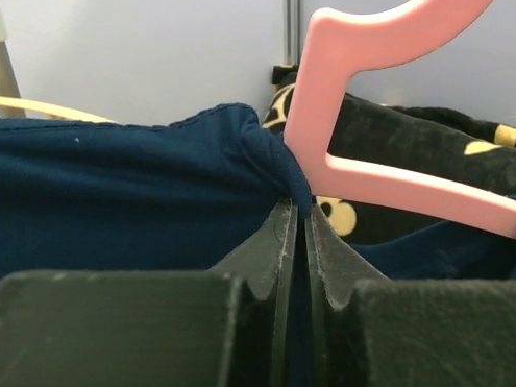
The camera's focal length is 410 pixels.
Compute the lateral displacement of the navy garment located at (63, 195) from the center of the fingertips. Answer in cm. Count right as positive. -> -8.8
